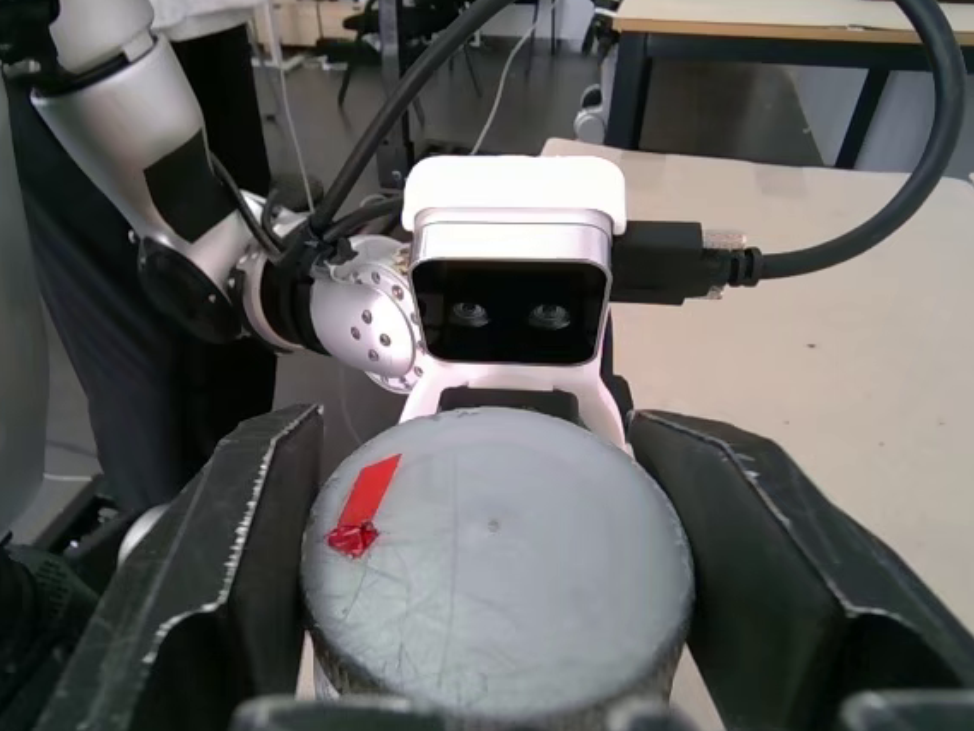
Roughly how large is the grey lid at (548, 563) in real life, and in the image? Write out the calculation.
Actual size ≈ 4.4 cm
Opposite edges: (303, 563), (690, 563)
Size in pixels = 690 - 303 = 387 px
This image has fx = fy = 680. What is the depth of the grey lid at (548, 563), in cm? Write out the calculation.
Distance = focal length * actual size / size in pixels = 680 * 4.4 / 387 = 7.7 cm
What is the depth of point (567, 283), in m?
0.137
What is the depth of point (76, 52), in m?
0.260
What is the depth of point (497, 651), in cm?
6.9
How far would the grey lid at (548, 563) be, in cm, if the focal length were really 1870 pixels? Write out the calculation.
Distance = focal length * actual size / size in pixels = 1870 * 4.4 / 387 = 21.3 cm
